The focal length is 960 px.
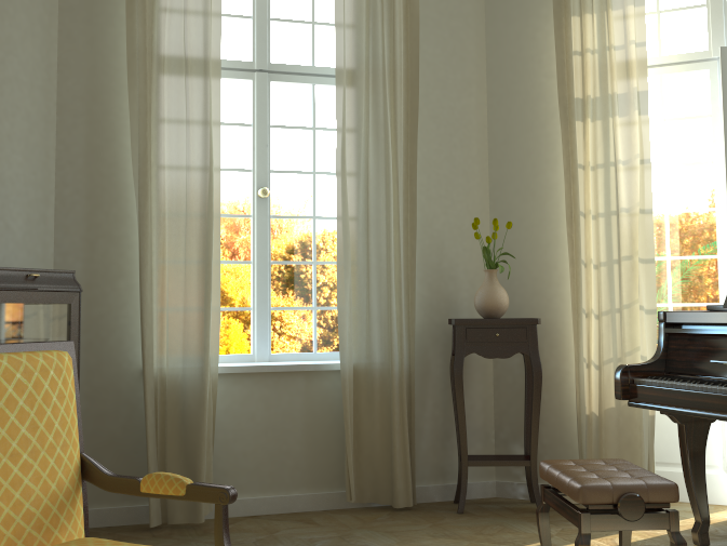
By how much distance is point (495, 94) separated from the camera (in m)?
6.20

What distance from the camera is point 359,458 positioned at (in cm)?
575

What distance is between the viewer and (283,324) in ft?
19.8

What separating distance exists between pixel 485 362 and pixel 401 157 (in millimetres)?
1420

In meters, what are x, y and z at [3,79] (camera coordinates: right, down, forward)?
(-1.91, -1.02, 5.00)

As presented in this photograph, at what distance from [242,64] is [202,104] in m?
0.72

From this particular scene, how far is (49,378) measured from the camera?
269 centimetres

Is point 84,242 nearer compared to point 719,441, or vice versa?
point 84,242

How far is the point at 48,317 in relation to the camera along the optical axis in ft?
14.8

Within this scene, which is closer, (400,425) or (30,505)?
(30,505)

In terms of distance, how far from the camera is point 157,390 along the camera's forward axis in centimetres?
532

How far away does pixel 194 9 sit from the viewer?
17.9ft

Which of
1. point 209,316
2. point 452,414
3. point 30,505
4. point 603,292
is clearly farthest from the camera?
point 452,414

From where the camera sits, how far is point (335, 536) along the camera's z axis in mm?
5070

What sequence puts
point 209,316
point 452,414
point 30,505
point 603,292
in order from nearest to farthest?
point 30,505
point 209,316
point 603,292
point 452,414

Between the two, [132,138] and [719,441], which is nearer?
[132,138]

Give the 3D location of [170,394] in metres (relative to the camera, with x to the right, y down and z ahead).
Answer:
(-1.07, 0.67, 5.33)

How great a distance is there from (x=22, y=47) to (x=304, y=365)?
7.86 feet

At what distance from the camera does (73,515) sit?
2719 mm

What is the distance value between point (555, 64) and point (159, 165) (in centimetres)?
257

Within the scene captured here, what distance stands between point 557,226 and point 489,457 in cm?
148

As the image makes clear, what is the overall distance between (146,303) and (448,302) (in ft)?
6.29

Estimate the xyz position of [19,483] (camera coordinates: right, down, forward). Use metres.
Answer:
(-0.91, 0.55, 2.54)
